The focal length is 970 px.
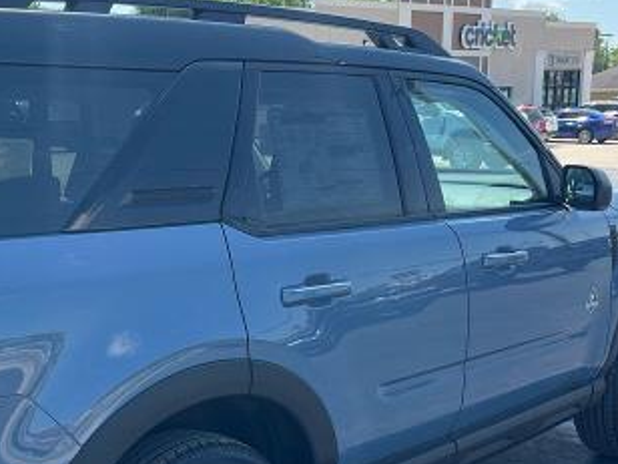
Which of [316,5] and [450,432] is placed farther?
[316,5]

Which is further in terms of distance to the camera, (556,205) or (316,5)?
(316,5)

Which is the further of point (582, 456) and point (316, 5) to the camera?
point (316, 5)

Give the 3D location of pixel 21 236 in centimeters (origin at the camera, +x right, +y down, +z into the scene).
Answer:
(-67, 1, 221)

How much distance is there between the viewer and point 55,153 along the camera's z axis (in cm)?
236

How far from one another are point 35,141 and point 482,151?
6.98 feet

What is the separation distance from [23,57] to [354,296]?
1202mm

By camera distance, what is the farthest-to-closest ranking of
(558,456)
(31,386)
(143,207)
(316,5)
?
(316,5)
(558,456)
(143,207)
(31,386)

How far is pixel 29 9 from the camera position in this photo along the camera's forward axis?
256 cm

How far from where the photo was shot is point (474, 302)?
3500 mm

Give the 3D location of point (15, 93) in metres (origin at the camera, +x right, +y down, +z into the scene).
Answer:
(-0.71, -0.34, 2.32)

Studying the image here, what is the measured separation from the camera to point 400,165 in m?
3.38

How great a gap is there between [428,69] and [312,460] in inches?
60.4

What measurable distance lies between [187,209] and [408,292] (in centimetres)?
89

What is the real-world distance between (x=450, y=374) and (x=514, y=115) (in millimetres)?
1252

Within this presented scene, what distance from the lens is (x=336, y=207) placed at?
309cm

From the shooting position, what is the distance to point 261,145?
2.91 meters

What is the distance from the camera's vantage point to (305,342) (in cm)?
278

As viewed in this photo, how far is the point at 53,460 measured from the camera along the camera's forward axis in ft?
7.05

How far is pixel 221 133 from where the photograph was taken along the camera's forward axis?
277cm

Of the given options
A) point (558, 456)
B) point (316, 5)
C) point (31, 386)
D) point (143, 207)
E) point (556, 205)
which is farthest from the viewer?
point (316, 5)

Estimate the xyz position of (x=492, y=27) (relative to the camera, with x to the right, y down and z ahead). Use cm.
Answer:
(1069, -1199, 6094)

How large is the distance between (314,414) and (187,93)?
989 mm
